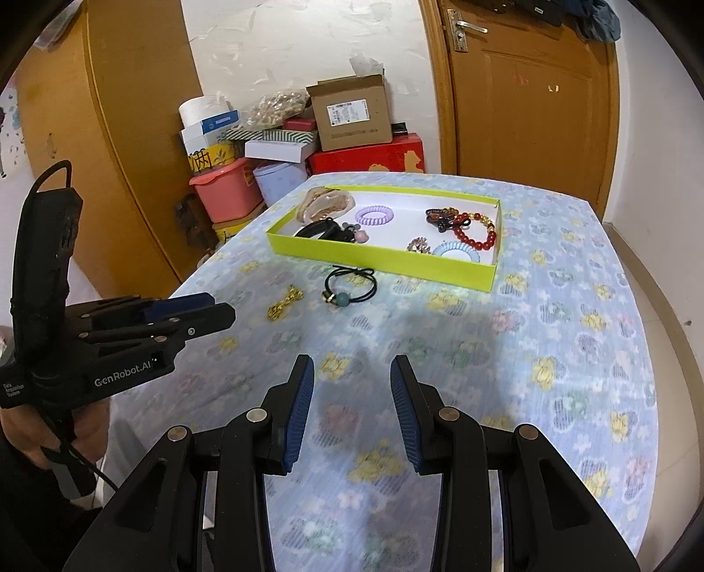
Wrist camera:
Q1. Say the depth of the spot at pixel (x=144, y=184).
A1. 25.2 inches.

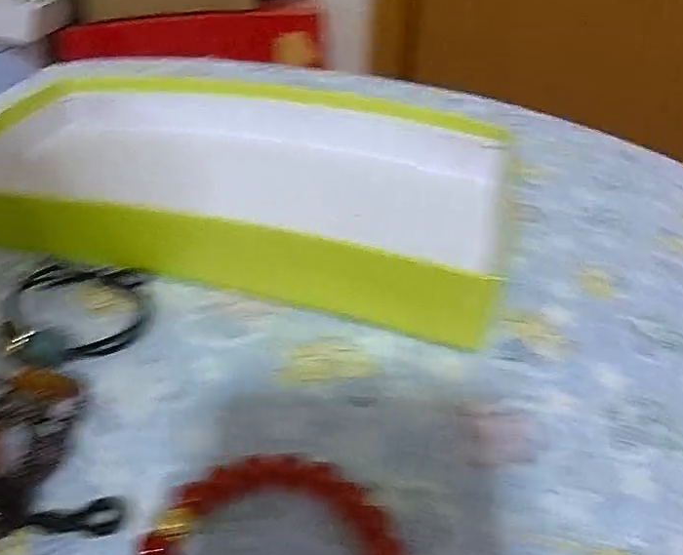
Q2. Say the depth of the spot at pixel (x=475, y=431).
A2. 7.2 inches.

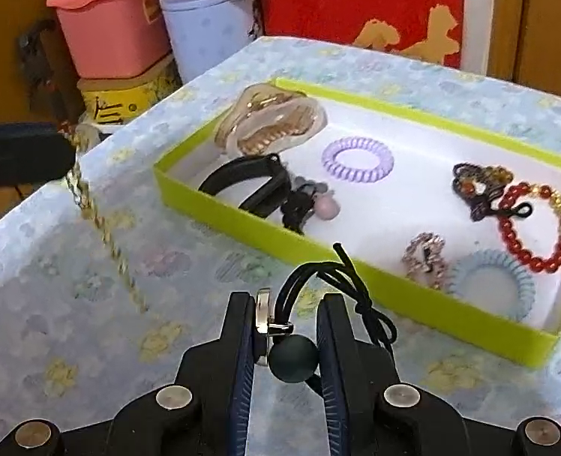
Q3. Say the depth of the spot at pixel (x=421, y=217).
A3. 11.8 inches.

